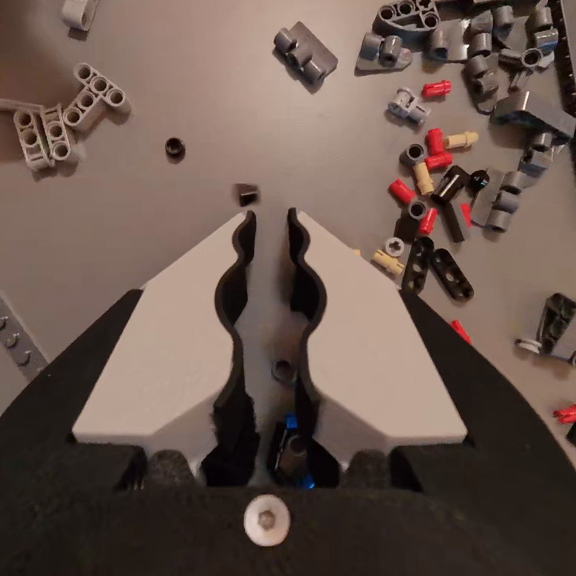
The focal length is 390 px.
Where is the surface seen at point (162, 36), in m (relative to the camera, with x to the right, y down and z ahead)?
(-0.052, -0.103, 0.148)

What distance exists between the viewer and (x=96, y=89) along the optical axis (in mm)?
140

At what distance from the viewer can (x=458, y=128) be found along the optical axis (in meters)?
0.159

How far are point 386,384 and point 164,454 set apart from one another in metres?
0.040

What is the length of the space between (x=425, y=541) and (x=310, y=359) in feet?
0.112

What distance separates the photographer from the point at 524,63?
0.499ft

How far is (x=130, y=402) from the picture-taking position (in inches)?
2.71

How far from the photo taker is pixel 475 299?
0.160 meters

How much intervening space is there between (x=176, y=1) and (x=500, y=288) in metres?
0.177

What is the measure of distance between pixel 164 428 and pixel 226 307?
0.038 metres

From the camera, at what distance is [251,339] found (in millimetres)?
155

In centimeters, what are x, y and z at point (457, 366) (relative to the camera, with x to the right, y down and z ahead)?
(3.2, 1.5, 7.8)

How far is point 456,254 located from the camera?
16.0 centimetres

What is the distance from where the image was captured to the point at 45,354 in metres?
0.149

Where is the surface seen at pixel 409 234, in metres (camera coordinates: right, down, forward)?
(0.048, -0.022, 0.155)

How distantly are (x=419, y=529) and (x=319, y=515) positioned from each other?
1.3 centimetres

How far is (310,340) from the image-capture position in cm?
8.2
